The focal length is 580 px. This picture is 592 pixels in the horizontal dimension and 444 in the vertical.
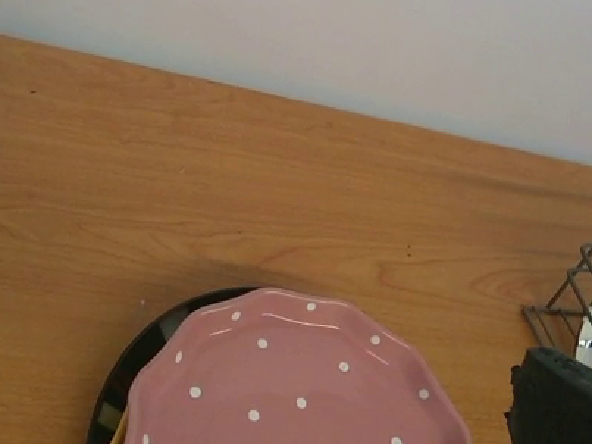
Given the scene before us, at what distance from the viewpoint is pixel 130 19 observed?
0.506 m

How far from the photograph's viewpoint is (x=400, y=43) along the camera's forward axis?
22.02 inches

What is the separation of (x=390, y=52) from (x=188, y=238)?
28.2 centimetres

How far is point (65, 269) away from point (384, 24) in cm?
36.2

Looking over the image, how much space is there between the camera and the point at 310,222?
0.495m

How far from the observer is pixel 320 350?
14.28 inches

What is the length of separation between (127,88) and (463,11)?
321 mm

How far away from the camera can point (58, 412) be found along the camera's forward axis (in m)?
0.330

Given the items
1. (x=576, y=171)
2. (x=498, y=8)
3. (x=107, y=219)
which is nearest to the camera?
(x=107, y=219)

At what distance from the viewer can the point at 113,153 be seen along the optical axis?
0.456 meters

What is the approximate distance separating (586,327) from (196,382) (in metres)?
0.337

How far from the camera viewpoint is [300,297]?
0.365 metres

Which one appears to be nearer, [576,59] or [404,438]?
[404,438]

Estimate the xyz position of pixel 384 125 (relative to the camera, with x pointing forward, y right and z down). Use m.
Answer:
(0.618, 0.093, -0.103)

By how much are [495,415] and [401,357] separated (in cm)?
12.9

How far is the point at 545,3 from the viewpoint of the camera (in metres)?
0.541

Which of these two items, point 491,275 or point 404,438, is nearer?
point 404,438

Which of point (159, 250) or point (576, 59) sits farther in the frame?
point (576, 59)

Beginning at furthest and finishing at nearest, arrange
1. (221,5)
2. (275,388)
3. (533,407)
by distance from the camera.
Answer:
(221,5)
(275,388)
(533,407)

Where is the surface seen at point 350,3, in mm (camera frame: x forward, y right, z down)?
(519, 50, -199)

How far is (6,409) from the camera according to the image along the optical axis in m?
0.319

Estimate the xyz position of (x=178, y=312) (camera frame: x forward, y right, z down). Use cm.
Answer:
(36.7, -7.5, 5.8)

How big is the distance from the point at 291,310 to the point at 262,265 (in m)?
0.090
